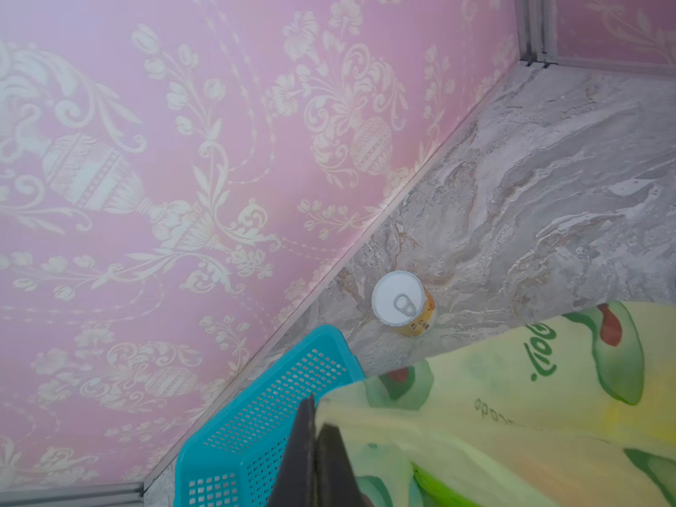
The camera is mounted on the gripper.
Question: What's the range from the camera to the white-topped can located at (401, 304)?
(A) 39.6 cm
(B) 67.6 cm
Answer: (A)

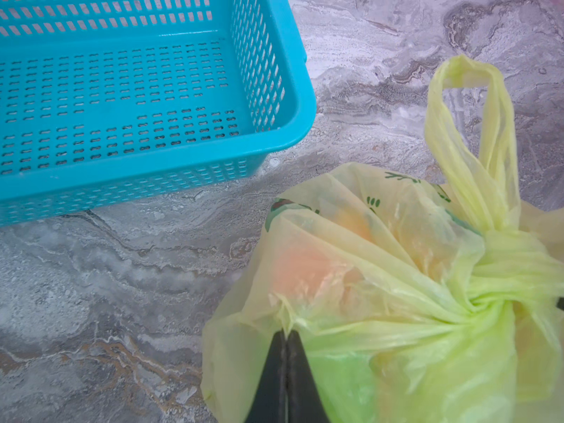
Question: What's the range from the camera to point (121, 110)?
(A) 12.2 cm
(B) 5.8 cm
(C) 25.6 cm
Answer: (C)

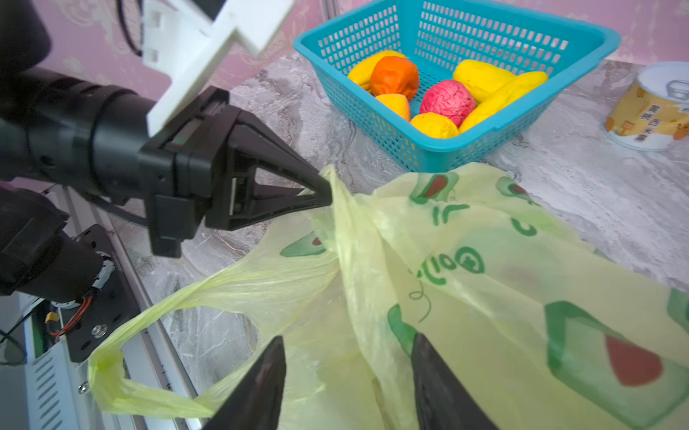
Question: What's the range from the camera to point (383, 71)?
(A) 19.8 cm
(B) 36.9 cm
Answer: (B)

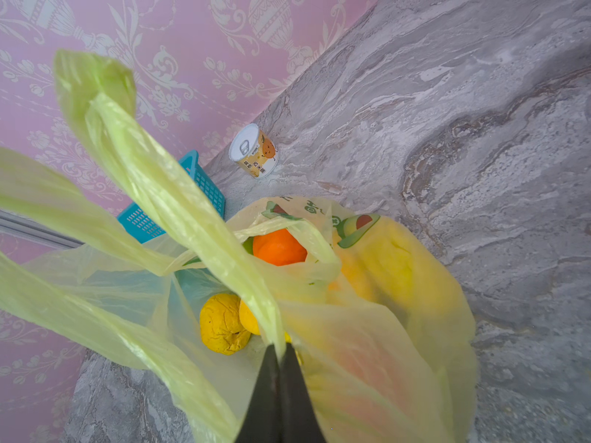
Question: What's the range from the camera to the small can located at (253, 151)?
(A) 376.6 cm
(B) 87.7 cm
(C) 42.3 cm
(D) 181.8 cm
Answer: (C)

